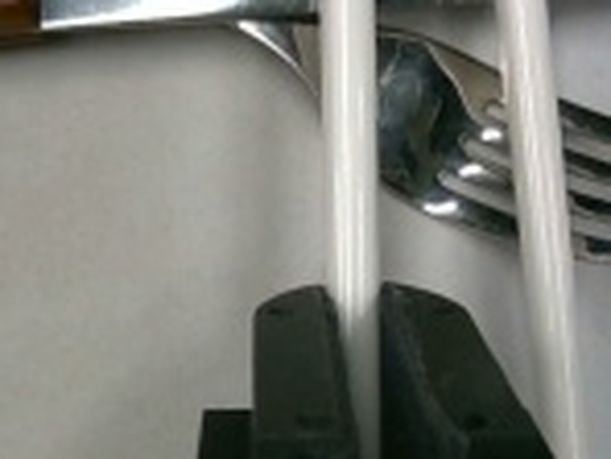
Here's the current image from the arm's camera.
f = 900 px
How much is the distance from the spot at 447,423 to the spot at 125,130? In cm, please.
7.5
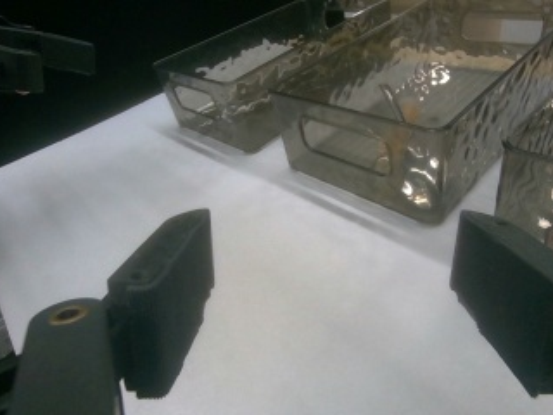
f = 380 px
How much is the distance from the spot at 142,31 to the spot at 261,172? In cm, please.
44.2
